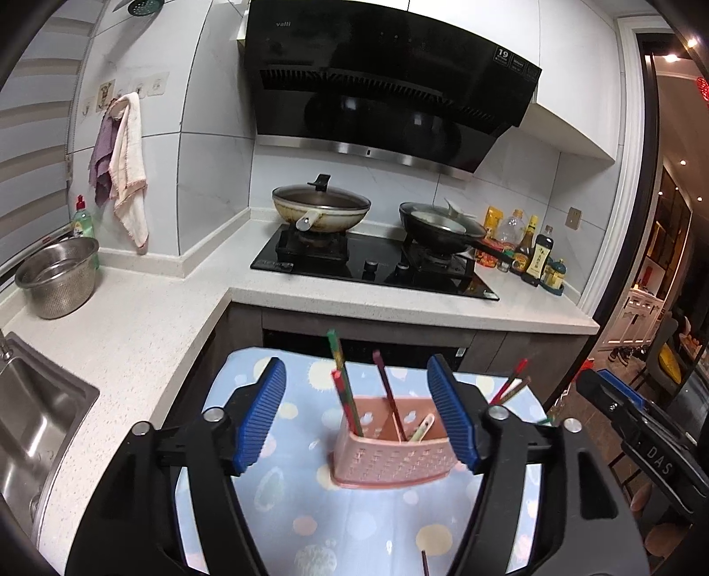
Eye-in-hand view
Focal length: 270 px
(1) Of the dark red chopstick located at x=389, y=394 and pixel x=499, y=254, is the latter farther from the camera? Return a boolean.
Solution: true
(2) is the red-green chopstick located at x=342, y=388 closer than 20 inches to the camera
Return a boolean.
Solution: true
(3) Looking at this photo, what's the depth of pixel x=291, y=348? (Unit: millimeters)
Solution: Around 716 millimeters.
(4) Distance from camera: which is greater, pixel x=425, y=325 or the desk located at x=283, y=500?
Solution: Pixel x=425, y=325 is further.
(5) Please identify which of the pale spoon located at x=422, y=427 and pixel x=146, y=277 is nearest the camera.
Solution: The pale spoon located at x=422, y=427, it seems.
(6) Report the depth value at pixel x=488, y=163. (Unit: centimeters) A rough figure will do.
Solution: About 104 centimeters.
